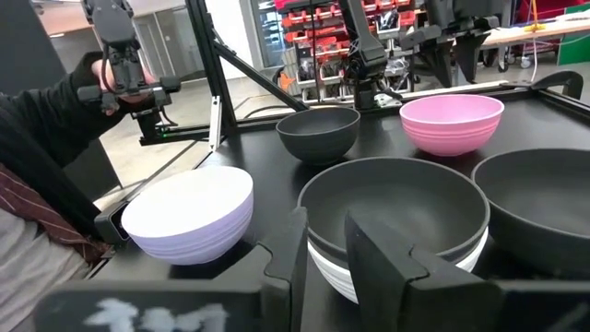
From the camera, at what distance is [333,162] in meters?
0.51

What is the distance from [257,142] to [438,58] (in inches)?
14.72

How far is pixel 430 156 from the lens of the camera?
476mm

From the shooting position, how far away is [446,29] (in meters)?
0.46

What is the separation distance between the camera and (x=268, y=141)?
0.63m

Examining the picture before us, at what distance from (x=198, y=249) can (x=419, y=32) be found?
1.485ft

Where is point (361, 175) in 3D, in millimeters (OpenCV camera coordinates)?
(72, 9, 326)

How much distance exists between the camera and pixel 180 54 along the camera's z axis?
4229 mm

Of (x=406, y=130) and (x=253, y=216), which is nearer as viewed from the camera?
(x=253, y=216)

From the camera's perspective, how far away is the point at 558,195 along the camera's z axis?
1.022 feet

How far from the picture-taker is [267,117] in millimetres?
750

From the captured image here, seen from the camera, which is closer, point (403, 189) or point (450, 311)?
point (450, 311)

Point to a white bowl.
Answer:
(346, 276)

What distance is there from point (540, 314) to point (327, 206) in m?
0.27

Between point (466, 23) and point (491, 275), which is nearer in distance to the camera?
point (491, 275)

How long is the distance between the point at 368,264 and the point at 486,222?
0.18m

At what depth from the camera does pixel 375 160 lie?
321 mm

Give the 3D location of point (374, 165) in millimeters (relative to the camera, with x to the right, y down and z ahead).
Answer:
(85, -2, 322)
